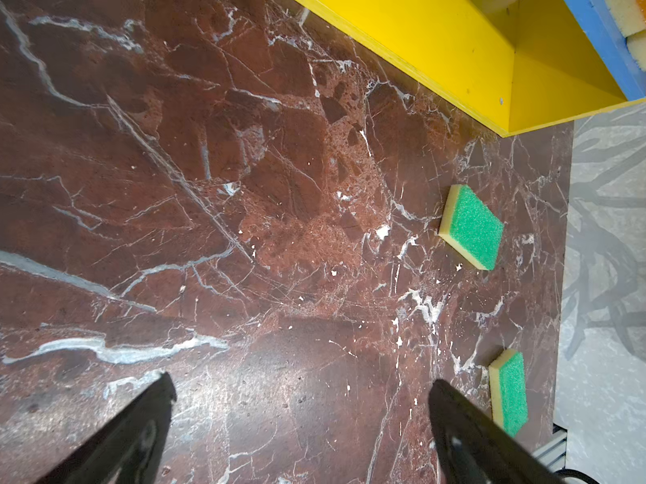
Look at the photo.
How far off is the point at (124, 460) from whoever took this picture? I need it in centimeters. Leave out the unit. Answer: 6.7
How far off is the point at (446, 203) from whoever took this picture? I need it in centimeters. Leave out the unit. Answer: 37.4
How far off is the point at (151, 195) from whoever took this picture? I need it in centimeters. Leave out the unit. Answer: 17.5
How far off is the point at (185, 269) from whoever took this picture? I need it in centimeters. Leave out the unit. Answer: 18.9
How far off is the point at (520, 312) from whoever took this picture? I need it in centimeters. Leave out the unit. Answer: 51.6
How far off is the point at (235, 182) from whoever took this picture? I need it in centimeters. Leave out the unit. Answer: 20.9
